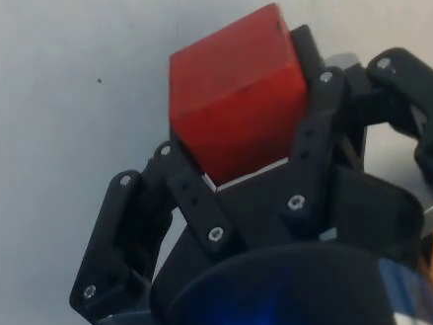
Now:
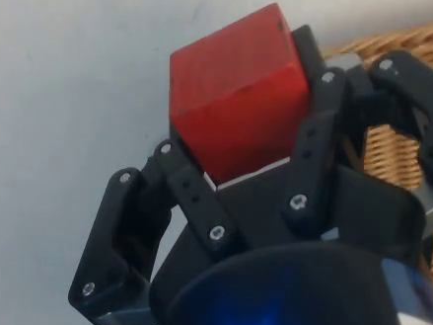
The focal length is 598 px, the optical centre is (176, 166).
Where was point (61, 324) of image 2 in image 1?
out of view
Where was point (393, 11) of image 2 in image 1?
out of view
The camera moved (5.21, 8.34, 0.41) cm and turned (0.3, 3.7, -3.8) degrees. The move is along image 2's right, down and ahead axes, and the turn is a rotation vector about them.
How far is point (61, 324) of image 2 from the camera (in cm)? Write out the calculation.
Match in image 1: out of view, so can't triangulate
Depth ≈ 56.2 cm
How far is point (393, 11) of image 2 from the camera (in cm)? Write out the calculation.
Match in image 1: out of view, so can't triangulate
Depth ≈ 36.8 cm
